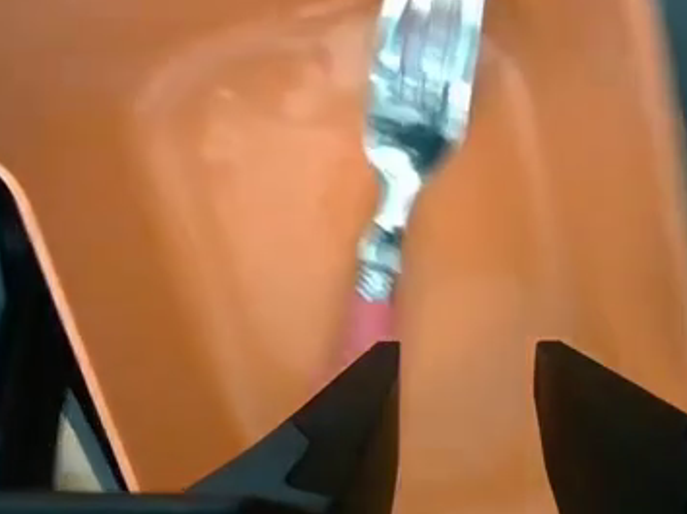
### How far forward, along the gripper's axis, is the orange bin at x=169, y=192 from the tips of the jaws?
9.1 cm.

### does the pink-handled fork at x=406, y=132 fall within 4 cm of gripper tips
No.

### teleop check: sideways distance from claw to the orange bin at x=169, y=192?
Left 8.3 cm.

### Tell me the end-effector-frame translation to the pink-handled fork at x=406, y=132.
Left 1.1 cm, then up 2.9 cm, then forward 7.4 cm.

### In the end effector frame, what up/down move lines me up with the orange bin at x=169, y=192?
Up 0.8 cm.

